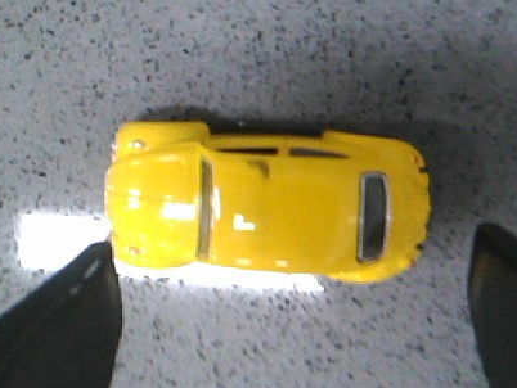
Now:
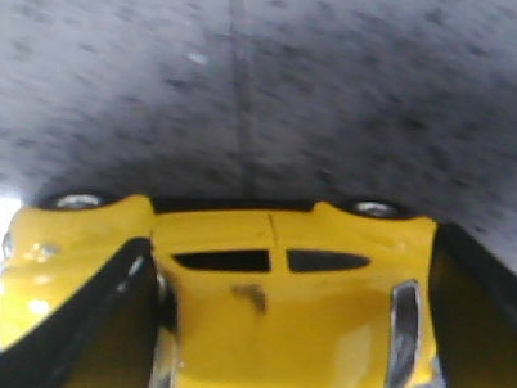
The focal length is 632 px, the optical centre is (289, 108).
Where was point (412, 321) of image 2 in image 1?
moved
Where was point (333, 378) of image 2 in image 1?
moved
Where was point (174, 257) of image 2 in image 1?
moved
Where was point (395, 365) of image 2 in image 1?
moved
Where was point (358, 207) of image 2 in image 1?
moved
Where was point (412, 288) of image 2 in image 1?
moved
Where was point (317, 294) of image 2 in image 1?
moved
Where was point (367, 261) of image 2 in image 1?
moved
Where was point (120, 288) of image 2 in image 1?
on the gripper
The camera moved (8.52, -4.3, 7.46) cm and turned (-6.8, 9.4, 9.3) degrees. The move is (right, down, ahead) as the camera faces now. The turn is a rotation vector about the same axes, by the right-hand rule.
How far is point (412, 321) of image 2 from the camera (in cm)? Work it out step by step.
Match in image 1: it moved, so can't triangulate
Estimated depth ≈ 11.3 cm
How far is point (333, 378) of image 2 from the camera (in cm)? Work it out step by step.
Match in image 1: it moved, so can't triangulate
Estimated depth ≈ 10.5 cm
